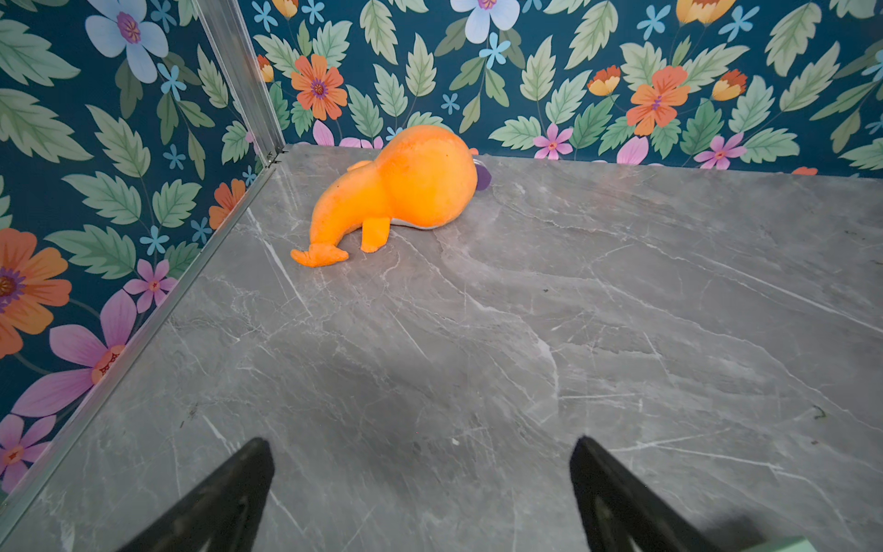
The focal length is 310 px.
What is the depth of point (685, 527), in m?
0.066
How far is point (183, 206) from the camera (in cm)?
39.6
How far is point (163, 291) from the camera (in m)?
0.380
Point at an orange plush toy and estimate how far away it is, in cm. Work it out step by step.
Pixel: (397, 192)
Opposite edges: (312, 220), (472, 159)
Size in pixels = √((472 - 312)² + (220 - 159)²) = 171 px
Actual size ≈ 18.8 cm
Depth = focal length × actual size / size in pixels = 310 × 18.8 / 171 = 34.1 cm
